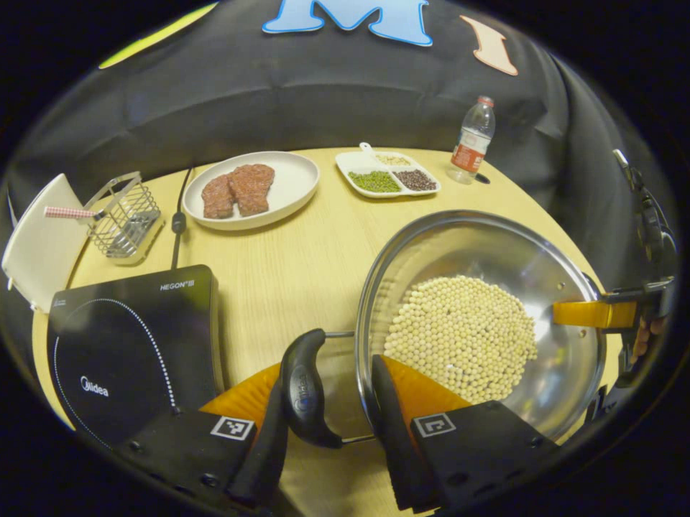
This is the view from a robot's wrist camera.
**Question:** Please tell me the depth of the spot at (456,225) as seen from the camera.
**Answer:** 7.6 in.

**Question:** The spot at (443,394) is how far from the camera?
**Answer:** 3.3 in.

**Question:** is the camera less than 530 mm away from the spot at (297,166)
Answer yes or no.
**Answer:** Yes.

